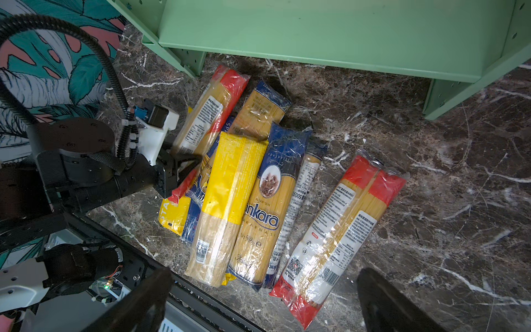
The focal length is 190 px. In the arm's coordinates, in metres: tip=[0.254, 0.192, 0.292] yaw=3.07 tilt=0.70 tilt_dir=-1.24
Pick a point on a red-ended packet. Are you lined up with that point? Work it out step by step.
Red-ended packet: pixel (202, 121)
Spot straight below the gripper: (307, 225)
Error right in the picture: about -0.197 m
Error up in the picture: about 0.196 m
Picture right, in the arm's axes = (cos(yaw), sin(yaw)) = (cos(3.07), sin(3.07)) = (-0.997, 0.072)
Picture up, in the arm's axes = (-sin(yaw), cos(yaw)) = (-0.072, -0.997)
Move = error right * picture right + error up * picture up = -0.197 * (-0.997, 0.072) + 0.196 * (-0.072, -0.997) = (0.182, -0.210) m
New position = tip + move = (0.254, 0.192) + (0.182, -0.210) = (0.436, -0.018) m
Distance to move = sqrt(0.182^2 + (-0.210)^2) = 0.278 m
Lined up (within 0.02 m)? 0.278 >= 0.02, so no
